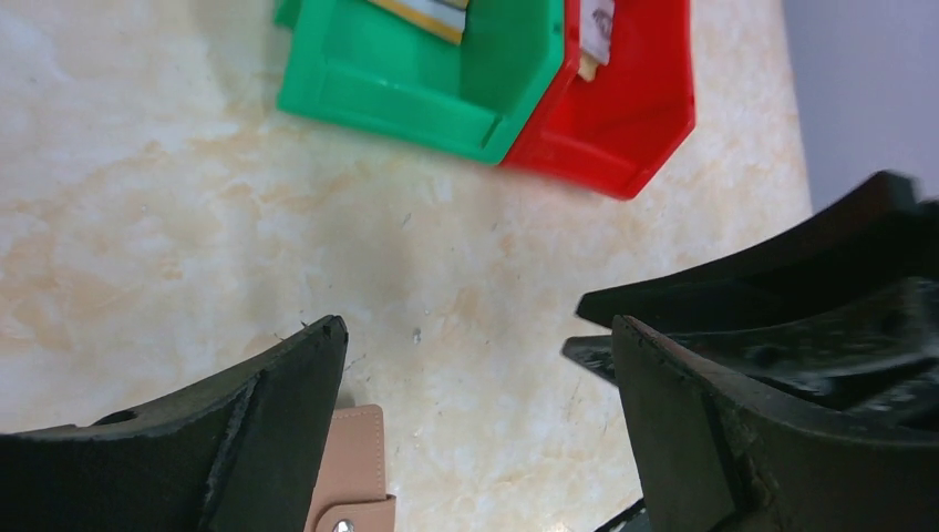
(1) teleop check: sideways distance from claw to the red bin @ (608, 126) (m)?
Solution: 0.095 to the right
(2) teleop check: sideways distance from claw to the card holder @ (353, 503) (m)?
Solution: 0.056 to the left
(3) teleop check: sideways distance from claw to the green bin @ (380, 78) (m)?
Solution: 0.044 to the left
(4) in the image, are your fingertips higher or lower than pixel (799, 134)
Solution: lower
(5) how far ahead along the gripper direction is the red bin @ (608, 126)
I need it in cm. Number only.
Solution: 22.2
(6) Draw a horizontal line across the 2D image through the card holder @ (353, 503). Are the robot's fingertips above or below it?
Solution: above
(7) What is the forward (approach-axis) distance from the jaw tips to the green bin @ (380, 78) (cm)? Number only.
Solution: 12.2
